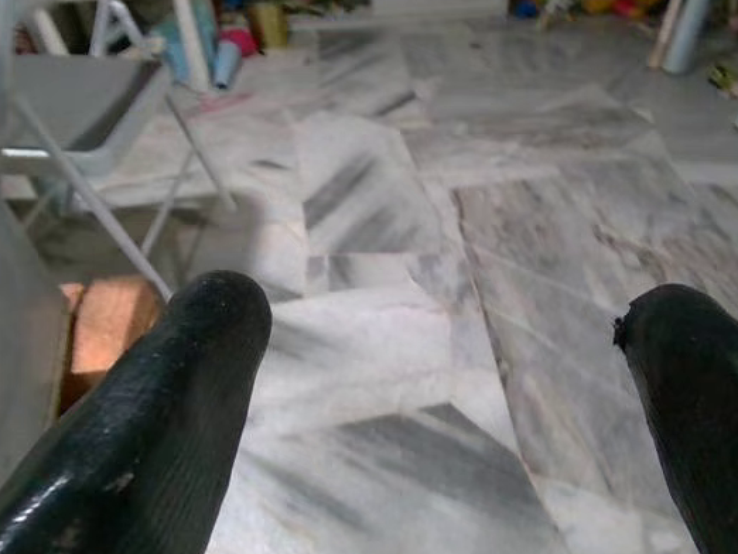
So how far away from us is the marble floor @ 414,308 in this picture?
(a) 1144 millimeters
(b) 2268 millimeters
a
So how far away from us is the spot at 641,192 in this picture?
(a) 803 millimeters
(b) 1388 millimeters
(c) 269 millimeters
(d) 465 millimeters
b
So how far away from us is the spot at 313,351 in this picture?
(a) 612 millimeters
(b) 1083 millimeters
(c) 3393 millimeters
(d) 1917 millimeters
b
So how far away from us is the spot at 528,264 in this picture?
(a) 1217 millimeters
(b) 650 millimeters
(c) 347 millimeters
a
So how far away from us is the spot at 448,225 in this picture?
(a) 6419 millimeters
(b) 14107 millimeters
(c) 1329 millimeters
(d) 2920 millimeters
c
